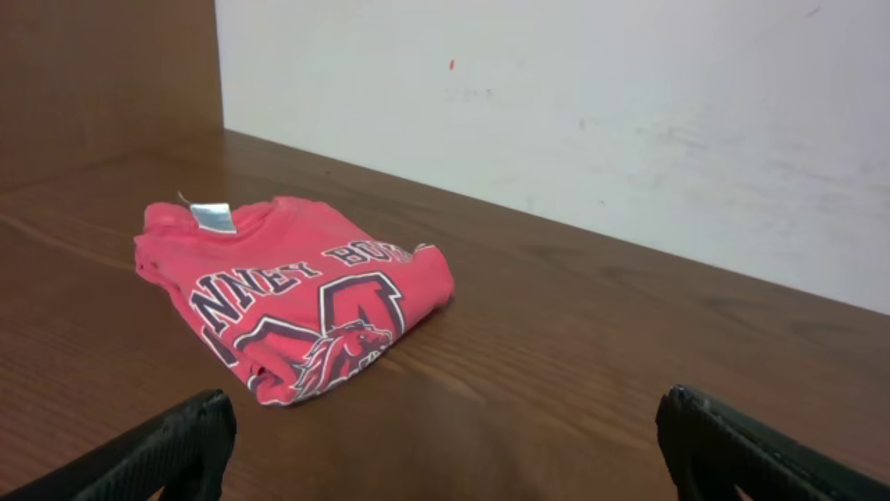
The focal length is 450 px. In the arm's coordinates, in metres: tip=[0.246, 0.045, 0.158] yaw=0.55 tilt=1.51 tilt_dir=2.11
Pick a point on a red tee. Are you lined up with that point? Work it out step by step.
Red tee: pixel (301, 301)
Going straight down, the gripper lands: below the picture
Gap right in the picture ≈ -0.083 m
Gap up in the picture ≈ 0.206 m
Picture right, in the arm's axes = (cos(yaw), sin(yaw)) = (cos(0.55), sin(0.55)) = (0.853, 0.523)
Picture up, in the arm's axes = (-sin(yaw), cos(yaw)) = (-0.523, 0.853)
Move = gap right × picture right + gap up × picture up = -0.083 × (0.853, 0.523) + 0.206 × (-0.523, 0.853) = (-0.179, 0.132) m
New position = tip + move = (0.246, 0.045) + (-0.179, 0.132) = (0.067, 0.177) m
Length of the move = √((-0.179)² + 0.132²) = 0.222 m
Lined up (within 0.02 m)? 0.222 ≥ 0.02, so no
